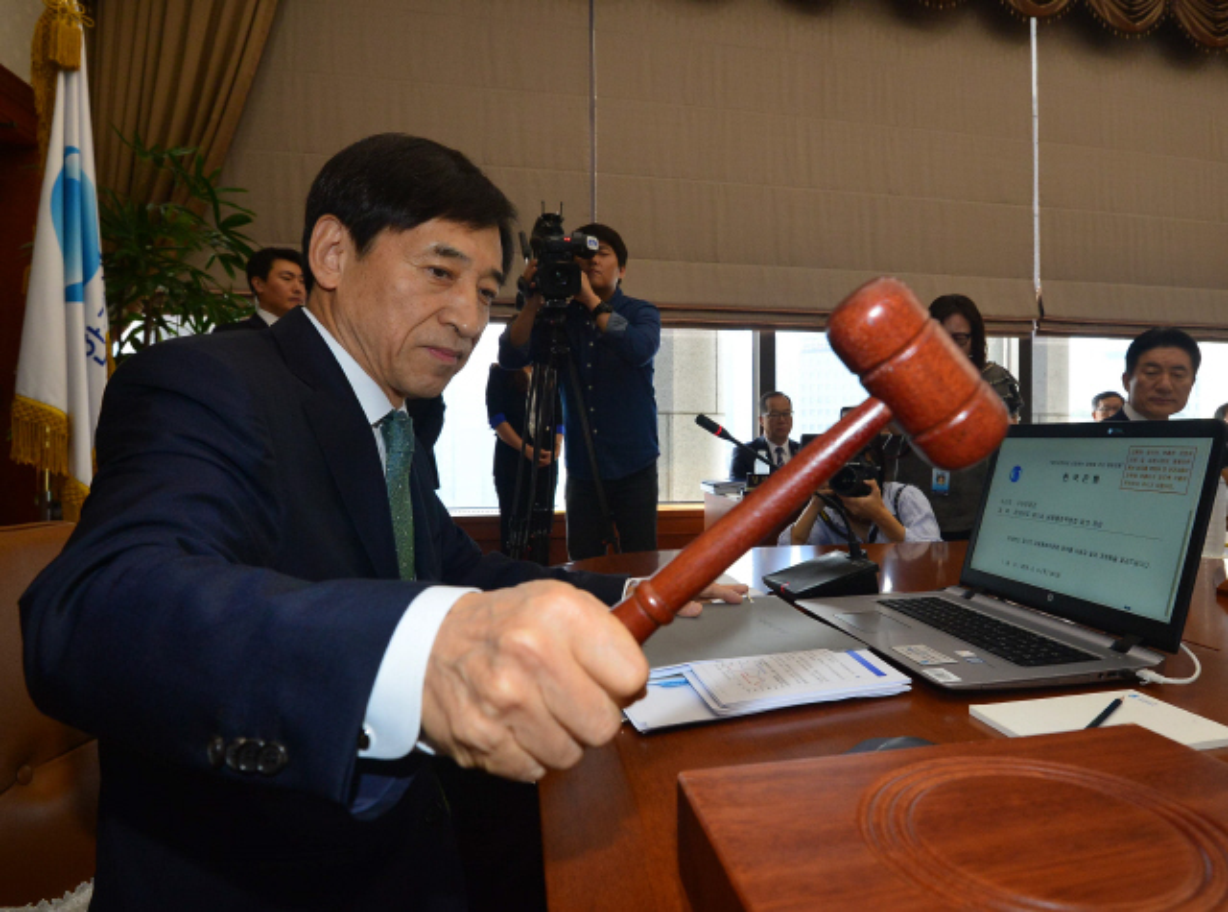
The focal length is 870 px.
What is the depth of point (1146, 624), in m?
0.97
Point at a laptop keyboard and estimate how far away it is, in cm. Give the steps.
Pixel: (989, 632)
Opposite edges: (879, 600), (1098, 659)
Size in the image = sqrt((1098 - 879)^2 + (659 - 600)^2) = 227 px
Physical size ≈ 27.5 cm
Distance from the camera = focal length * physical size / size in the image = 870 * 27.5 / 227 = 105.4 cm
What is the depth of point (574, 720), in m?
0.51
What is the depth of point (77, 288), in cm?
244.4
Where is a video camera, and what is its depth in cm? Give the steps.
Pixel: (557, 258)
Opposite edges: (555, 214), (557, 304)
Size in the image = sqrt((557 - 555)^2 + (304 - 214)^2) = 90 px
Physical size ≈ 21.9 cm
Distance from the camera = focal length * physical size / size in the image = 870 * 21.9 / 90 = 211.7 cm
